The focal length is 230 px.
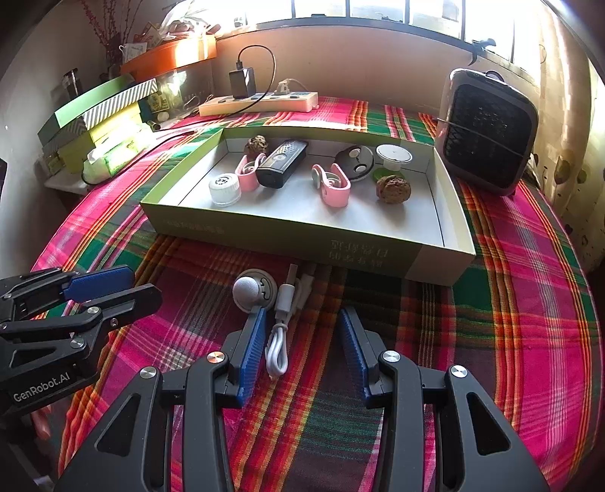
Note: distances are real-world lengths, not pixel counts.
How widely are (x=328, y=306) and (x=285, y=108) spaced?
0.385 meters

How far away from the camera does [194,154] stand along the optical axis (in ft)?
0.670

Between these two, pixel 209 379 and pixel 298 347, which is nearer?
pixel 209 379

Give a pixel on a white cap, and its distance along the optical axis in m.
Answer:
(224, 187), 0.182 m

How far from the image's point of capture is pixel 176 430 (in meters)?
0.087

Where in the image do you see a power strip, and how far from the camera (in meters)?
[261, 101], 0.372 meters

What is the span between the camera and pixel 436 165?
0.185 m

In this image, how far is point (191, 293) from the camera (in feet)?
0.470

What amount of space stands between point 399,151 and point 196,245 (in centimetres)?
19.4

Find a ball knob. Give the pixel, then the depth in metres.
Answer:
(253, 289), 0.115 metres

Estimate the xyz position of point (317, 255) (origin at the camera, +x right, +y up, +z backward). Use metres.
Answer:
(0.010, -0.001, -0.144)

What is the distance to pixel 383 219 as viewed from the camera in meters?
0.176

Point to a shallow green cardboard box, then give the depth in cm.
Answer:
[287, 236], 13.7 cm

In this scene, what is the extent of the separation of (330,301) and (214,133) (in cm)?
33.9

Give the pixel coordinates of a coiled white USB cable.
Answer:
(278, 340)

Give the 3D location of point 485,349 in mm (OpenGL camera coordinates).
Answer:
(118, -61, -104)

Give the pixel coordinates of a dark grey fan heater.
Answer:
(487, 130)

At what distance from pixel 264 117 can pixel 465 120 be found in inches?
12.63

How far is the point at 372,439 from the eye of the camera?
0.084 m

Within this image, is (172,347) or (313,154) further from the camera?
(313,154)

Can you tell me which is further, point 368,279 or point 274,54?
point 274,54

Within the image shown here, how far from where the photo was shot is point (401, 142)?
202 millimetres

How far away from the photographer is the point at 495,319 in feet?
0.378
